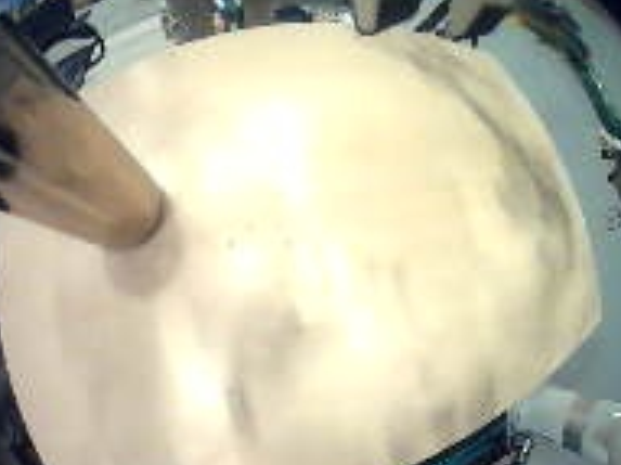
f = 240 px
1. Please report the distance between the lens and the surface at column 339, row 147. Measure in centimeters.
32.3 cm
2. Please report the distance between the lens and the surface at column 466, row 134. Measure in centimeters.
38.6 cm
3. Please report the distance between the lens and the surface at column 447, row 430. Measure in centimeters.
23.2 cm
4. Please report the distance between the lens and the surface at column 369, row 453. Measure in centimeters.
21.0 cm
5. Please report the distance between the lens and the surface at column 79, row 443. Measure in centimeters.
14.4 cm
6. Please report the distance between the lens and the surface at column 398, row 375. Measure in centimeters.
24.6 cm
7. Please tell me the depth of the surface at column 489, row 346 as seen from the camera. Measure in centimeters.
27.9 cm
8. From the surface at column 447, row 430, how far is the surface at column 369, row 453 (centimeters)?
11.8 cm
